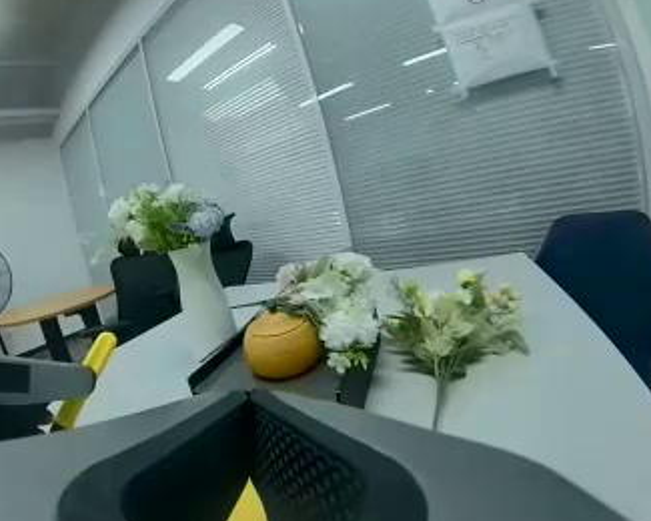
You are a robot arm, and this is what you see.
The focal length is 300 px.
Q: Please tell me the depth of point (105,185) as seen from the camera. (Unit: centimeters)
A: Roughly 221.8 cm.
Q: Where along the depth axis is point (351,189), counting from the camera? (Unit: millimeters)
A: It's 1222 mm away.
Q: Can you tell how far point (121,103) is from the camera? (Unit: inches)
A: Point (121,103) sits about 70.6 in away.
